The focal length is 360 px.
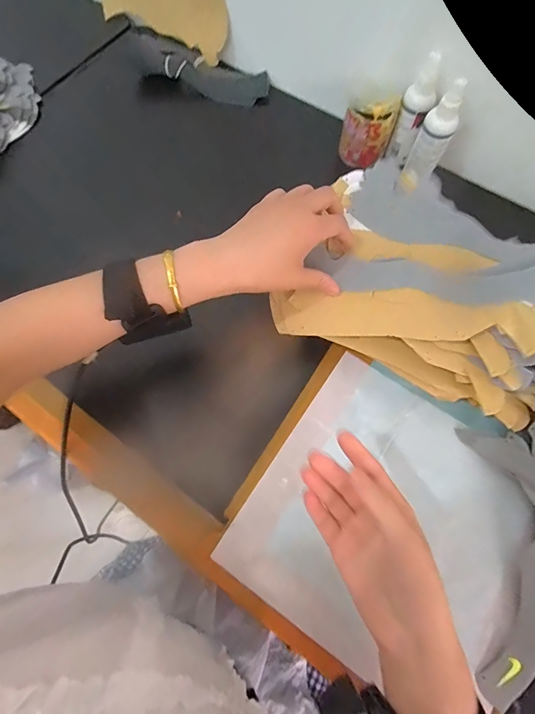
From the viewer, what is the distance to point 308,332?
0.383 meters

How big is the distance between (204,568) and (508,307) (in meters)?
0.374

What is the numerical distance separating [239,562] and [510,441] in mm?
300

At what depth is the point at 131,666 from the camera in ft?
0.718

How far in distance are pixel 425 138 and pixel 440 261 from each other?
0.206 m

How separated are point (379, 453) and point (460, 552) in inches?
4.65

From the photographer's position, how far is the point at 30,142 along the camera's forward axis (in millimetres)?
552

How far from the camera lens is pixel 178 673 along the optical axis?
238 millimetres

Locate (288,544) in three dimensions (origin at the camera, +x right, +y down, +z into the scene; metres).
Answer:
(0.021, 0.186, 0.356)

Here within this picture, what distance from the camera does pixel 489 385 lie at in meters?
0.354

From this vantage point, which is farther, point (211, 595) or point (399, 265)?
point (211, 595)

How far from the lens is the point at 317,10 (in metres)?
1.355

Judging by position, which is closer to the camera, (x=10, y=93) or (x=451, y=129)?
(x=451, y=129)

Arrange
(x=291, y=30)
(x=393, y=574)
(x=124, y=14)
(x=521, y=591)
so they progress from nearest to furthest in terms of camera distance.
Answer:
(x=393, y=574) → (x=521, y=591) → (x=124, y=14) → (x=291, y=30)

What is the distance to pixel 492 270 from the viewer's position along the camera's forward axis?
33.4 centimetres

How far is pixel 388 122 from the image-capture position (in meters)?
0.462

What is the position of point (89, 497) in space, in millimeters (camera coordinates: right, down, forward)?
(-522, 412, 1055)

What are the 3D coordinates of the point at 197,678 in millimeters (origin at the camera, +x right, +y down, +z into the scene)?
(-49, 224, 251)

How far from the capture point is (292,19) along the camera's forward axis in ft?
4.474

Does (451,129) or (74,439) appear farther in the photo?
(451,129)

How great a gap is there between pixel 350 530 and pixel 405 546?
51 millimetres

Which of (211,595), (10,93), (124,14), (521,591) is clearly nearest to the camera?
(521,591)

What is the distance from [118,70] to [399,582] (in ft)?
2.510
